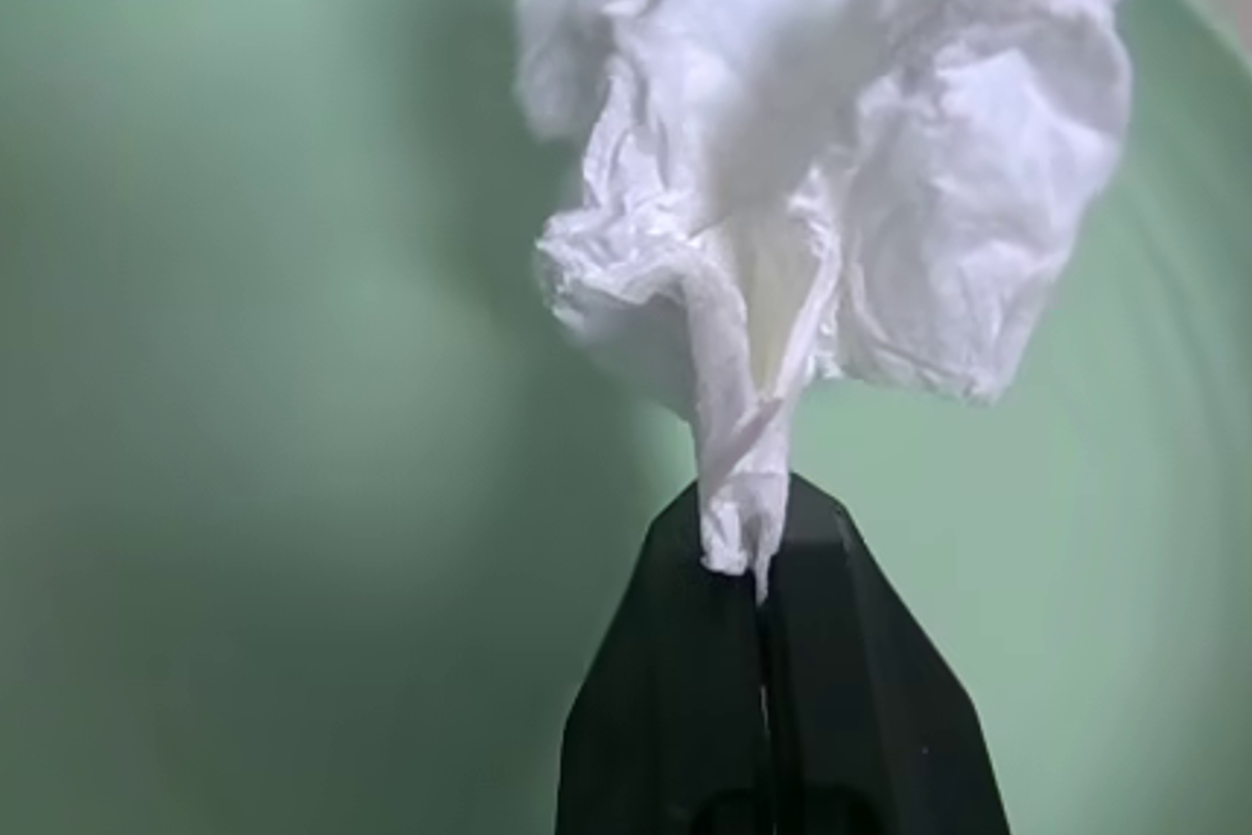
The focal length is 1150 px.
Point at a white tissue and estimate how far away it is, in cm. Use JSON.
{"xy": [841, 170], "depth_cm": 10.7}
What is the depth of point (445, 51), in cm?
16.8
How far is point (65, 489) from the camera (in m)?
0.14
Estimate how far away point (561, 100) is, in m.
0.12
